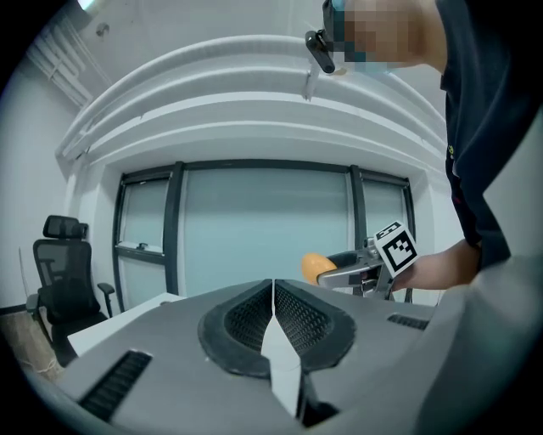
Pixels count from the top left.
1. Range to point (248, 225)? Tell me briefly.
The image puts point (248, 225) at a depth of 108 cm.
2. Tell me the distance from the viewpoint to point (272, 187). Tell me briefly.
The distance from the camera to point (272, 187) is 113 cm.
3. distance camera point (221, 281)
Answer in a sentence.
In this image, the depth of point (221, 281) is roughly 102 cm.
